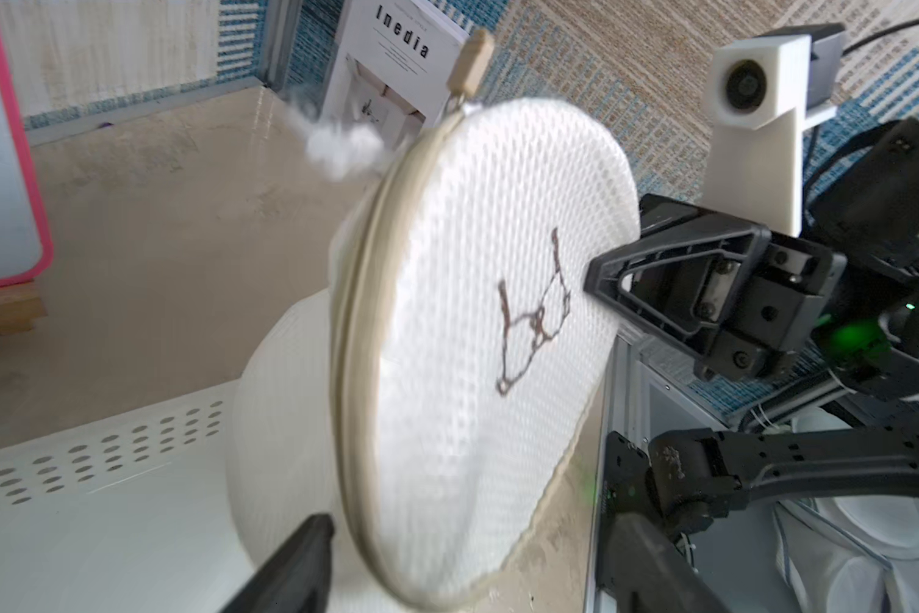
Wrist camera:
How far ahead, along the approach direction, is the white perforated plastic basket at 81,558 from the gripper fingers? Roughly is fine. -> 102 millimeters
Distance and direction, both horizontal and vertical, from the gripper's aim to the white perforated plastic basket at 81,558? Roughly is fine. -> left by 254 millimeters, then down by 167 millimeters
